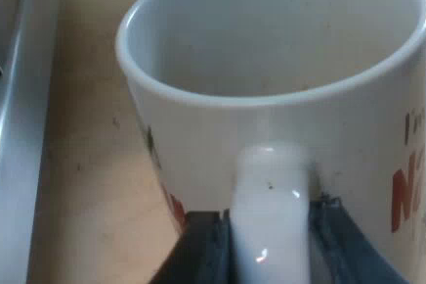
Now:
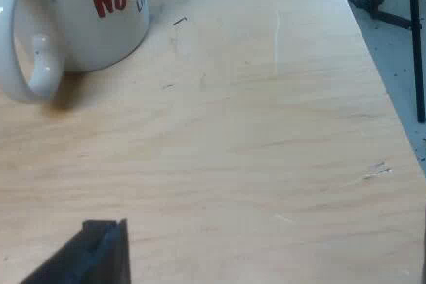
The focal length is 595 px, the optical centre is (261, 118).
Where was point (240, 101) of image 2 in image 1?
out of view
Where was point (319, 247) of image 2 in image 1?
out of view
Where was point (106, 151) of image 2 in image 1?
out of view
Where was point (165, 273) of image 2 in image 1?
out of view
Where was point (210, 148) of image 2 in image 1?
out of view
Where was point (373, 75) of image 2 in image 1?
out of view
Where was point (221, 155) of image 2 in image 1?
out of view
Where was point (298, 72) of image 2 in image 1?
out of view
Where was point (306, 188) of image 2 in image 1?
out of view
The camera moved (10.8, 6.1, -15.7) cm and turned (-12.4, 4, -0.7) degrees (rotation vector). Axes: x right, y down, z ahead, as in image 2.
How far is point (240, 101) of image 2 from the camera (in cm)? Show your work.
Same point in image 1: out of view, so can't triangulate
Depth ≈ 34.0 cm
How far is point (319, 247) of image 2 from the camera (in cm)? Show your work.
Same point in image 1: out of view, so can't triangulate
Depth ≈ 28.9 cm
